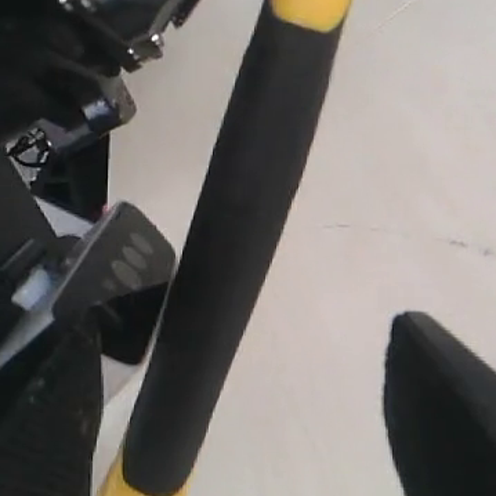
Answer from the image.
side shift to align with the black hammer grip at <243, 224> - left: 1 mm
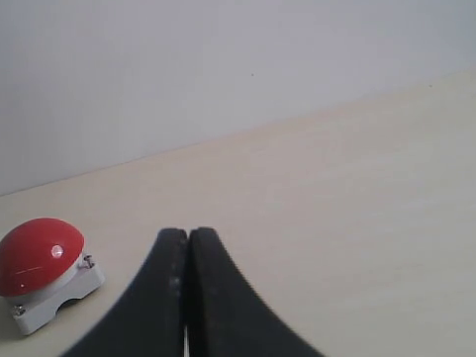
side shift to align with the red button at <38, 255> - left: 131 mm
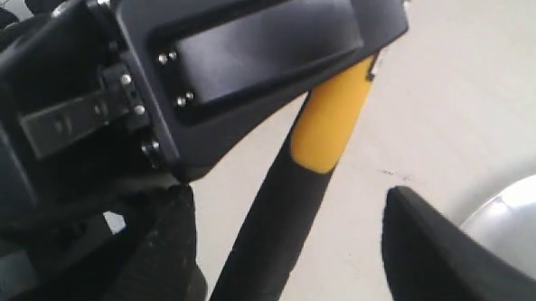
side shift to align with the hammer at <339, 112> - right: 14 mm
